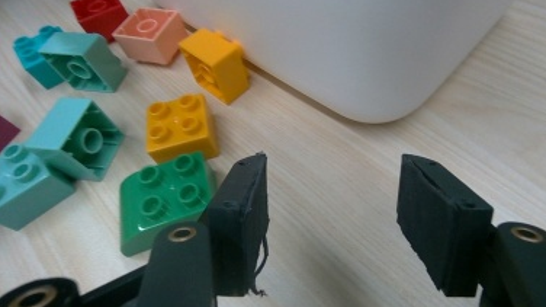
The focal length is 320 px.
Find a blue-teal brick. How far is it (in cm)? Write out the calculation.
Pixel: (76, 138)
Endpoints: (57, 168), (102, 111)
Apparent size = √((102 - 57)² + (168 - 111)²) = 73 px
Physical size ≈ 3.5 cm
Distance = focal length × physical size / apparent size = 320 × 3.5 / 73 = 15.3 cm
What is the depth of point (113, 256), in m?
0.145
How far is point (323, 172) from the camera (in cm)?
16.1
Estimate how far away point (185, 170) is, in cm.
13.6
